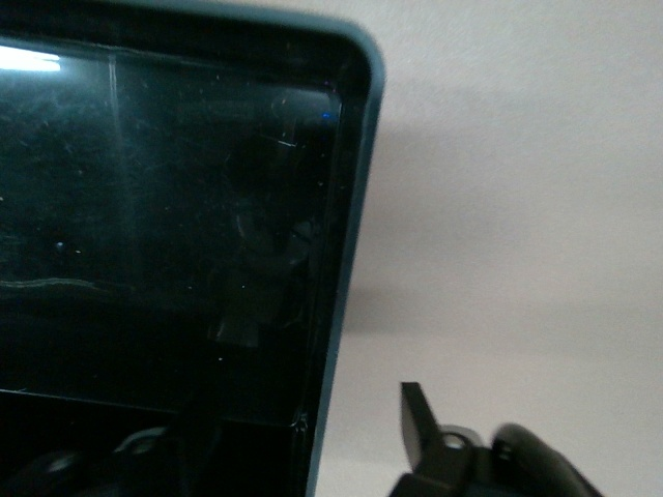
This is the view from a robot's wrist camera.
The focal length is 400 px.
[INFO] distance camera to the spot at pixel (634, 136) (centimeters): 20.6
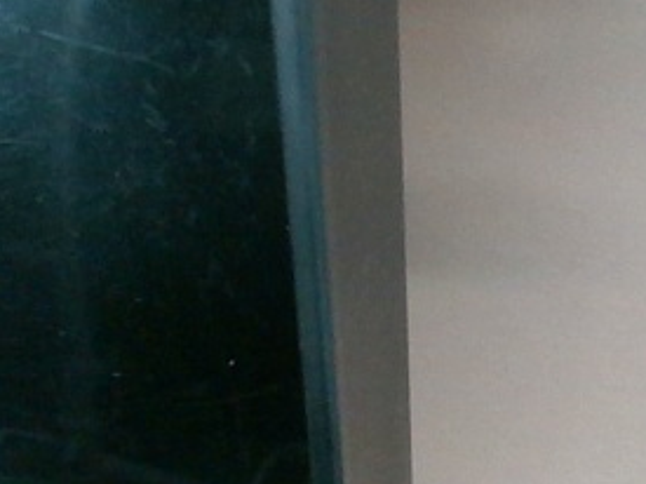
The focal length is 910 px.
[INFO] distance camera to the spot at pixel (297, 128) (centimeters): 10.9
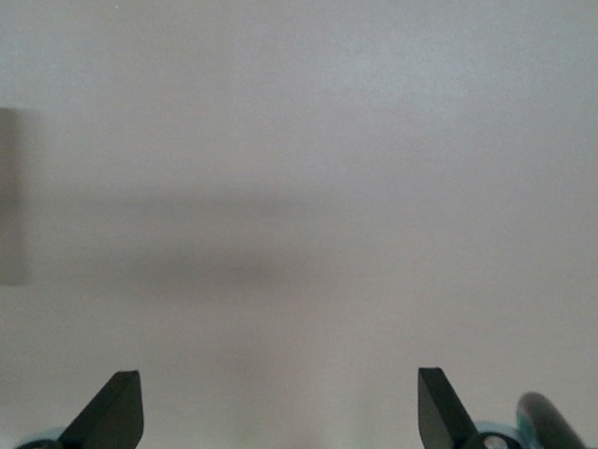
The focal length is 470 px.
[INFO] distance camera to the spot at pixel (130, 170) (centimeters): 65.3
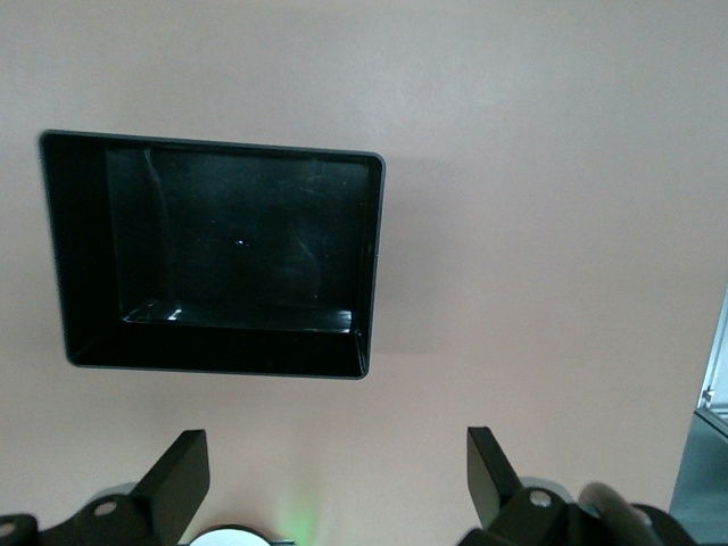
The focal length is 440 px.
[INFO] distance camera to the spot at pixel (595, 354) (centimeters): 60.1
